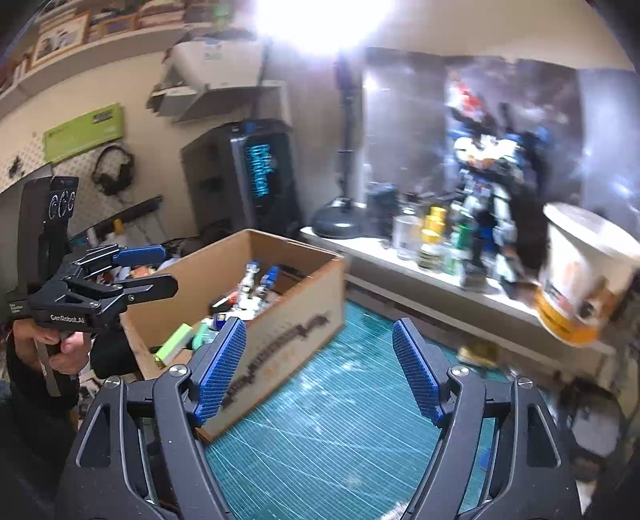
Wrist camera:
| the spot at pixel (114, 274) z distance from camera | 63.8 centimeters. |
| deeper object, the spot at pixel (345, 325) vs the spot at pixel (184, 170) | The spot at pixel (184, 170). |
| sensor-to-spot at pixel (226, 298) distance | 52.8 centimeters. |
